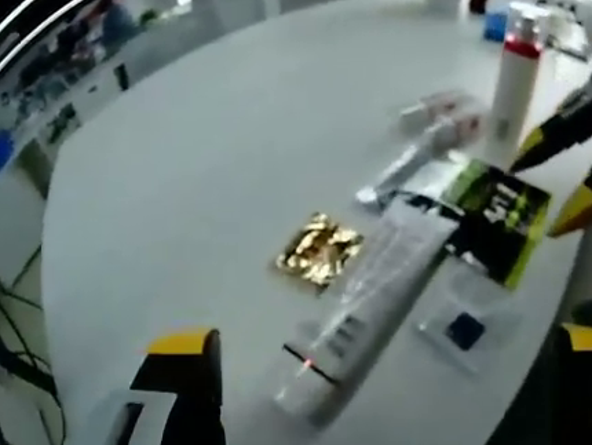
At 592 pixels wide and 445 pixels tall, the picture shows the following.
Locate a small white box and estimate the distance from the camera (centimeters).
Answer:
(432, 109), 29.7 centimeters

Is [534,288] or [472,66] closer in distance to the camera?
[534,288]

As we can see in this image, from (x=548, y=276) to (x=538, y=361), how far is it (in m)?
0.073

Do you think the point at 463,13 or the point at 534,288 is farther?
the point at 463,13

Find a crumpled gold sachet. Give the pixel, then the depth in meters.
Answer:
(318,250), 0.242 meters

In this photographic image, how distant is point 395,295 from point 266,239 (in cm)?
12.8

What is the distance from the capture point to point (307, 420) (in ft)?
0.530

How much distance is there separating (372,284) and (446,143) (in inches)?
7.44

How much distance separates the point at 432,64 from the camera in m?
0.428

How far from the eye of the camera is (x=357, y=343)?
164 millimetres

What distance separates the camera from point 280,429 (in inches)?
6.37

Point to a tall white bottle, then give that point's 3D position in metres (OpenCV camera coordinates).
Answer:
[512,75], at (0.192, -0.140, 0.190)

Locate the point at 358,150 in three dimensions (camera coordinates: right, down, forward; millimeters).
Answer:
(67, -79, 310)

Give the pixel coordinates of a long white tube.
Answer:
[364, 316]

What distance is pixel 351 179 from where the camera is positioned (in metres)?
0.283

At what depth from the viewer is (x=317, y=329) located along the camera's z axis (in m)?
0.171

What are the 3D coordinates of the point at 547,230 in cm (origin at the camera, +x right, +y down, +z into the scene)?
(21.6, 1.1, 18.6)

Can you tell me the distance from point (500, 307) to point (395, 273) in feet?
0.276

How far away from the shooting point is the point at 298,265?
0.781 ft

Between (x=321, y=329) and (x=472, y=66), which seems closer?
(x=321, y=329)

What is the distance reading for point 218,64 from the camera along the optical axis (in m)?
0.673

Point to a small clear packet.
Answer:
[457,329]

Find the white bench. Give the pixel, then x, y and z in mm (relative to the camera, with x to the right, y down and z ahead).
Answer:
(226, 143), at (-99, -104, 385)
